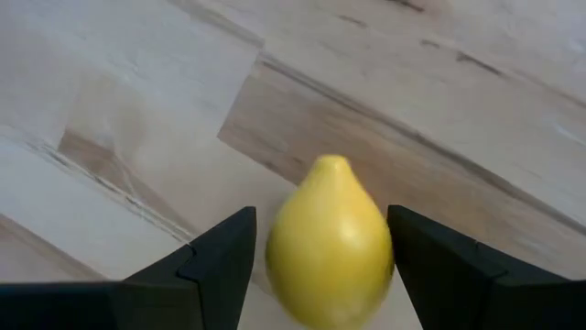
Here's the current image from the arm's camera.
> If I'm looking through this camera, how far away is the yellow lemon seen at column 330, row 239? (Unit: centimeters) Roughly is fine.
9 cm
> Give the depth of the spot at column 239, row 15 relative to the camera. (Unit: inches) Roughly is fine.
5 in
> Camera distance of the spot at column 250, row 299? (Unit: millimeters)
137 mm
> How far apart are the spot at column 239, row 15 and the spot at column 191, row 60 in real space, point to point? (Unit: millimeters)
27 mm
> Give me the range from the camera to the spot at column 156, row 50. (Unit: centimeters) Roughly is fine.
12 cm
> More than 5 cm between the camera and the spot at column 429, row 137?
yes
